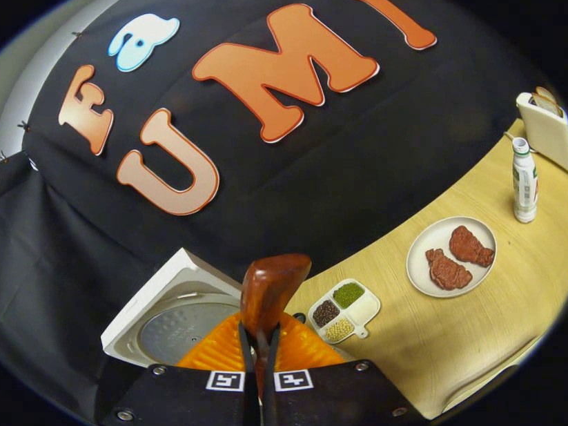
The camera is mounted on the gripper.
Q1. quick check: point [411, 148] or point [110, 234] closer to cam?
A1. point [411, 148]

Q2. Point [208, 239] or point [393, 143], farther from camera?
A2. point [208, 239]

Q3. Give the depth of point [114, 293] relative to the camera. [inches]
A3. approximately 21.8 in

